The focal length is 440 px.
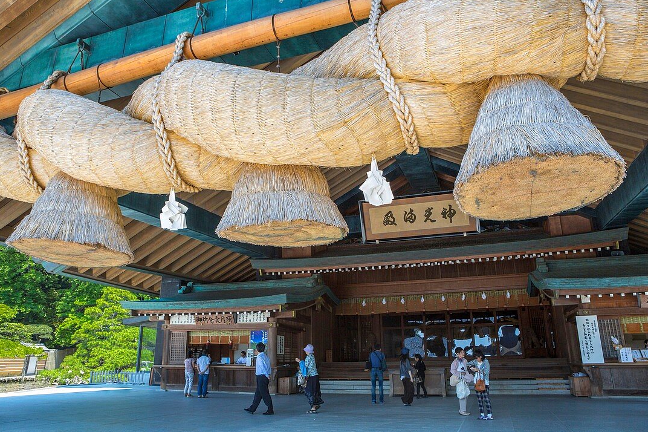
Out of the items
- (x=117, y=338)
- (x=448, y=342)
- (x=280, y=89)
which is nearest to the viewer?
(x=280, y=89)

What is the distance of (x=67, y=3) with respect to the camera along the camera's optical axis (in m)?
2.52

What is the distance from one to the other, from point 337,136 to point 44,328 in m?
22.6

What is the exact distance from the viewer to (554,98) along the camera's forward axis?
1.25 metres

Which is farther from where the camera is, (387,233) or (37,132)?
(387,233)

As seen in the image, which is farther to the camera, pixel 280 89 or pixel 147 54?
pixel 147 54

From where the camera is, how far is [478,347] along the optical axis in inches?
529

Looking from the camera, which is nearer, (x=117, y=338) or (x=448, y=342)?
(x=448, y=342)

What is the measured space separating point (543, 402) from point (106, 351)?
53.1 ft

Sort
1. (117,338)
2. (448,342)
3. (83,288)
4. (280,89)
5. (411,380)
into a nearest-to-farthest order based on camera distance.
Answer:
(280,89) < (411,380) < (448,342) < (117,338) < (83,288)

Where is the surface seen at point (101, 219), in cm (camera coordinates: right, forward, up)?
(-98, 194, -2)

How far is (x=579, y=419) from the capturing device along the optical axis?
210 inches

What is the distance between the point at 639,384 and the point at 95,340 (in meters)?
18.0

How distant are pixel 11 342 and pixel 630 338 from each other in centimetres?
1806

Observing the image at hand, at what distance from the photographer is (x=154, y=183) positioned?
5.71 feet

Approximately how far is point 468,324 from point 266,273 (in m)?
6.58

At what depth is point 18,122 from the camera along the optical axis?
1.95 meters

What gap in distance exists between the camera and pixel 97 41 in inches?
103

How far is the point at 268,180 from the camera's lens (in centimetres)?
163

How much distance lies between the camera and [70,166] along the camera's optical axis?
1718 millimetres

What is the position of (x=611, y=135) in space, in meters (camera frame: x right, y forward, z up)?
(4.02, 6.19, 1.13)

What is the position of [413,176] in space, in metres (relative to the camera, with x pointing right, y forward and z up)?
(2.03, 10.08, 0.89)

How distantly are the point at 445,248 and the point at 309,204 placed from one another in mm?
8993
